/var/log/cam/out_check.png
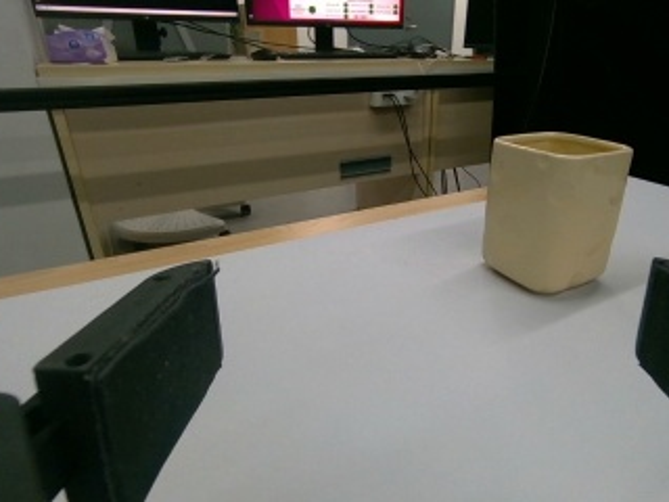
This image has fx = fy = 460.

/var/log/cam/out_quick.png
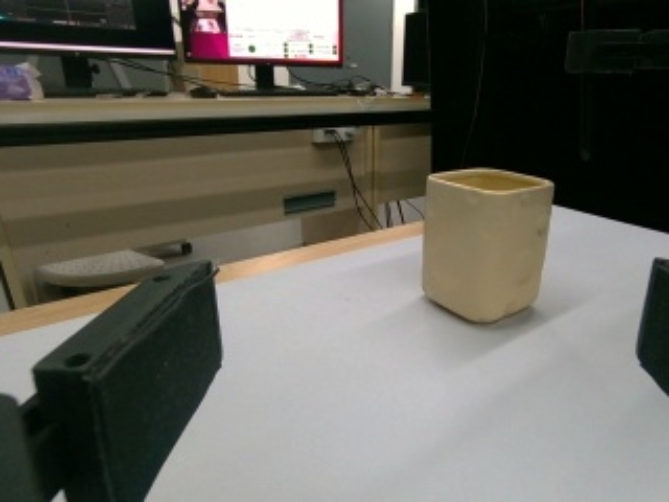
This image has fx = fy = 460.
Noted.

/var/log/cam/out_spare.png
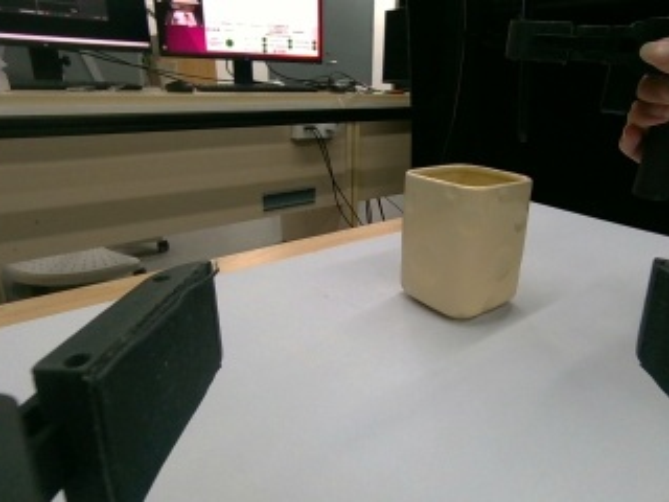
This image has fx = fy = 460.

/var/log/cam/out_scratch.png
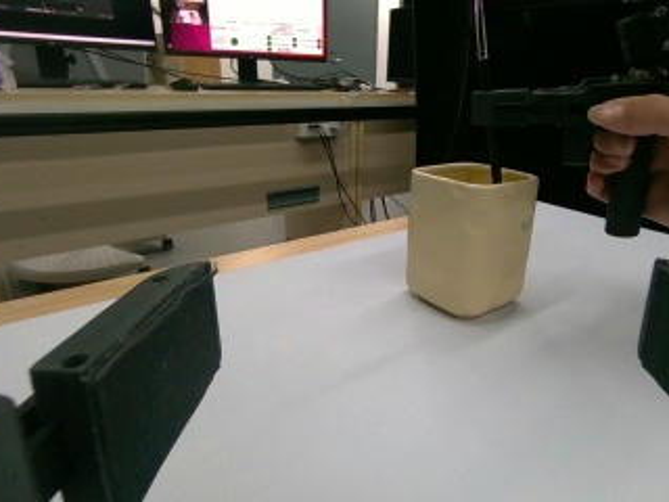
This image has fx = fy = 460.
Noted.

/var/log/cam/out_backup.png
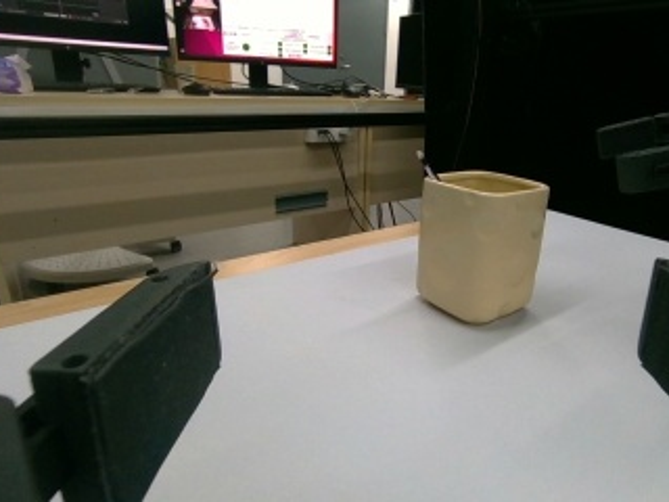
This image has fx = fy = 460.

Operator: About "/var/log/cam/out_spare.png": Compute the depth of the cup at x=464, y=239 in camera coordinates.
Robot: The camera is 333 mm from the cup at x=464, y=239.
